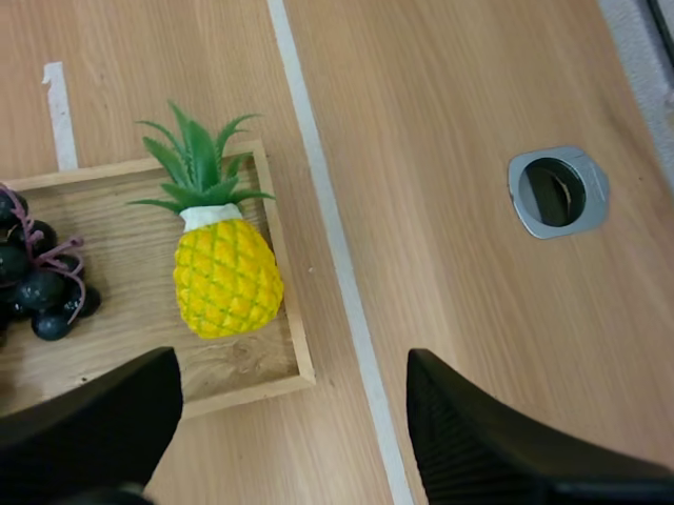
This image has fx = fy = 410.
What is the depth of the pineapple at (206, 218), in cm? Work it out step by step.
Physical span ~ 12.3 cm
Edge pixels: (180, 110), (234, 333)
Span in the image = sqrt((234 - 180)**2 + (333 - 110)**2) = 229 px
Distance from the camera = focal length * physical span / span in the image = 410 * 12.3 / 229 = 22.0 cm
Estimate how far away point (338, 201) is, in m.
0.286
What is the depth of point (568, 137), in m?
0.316
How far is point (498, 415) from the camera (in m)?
0.075
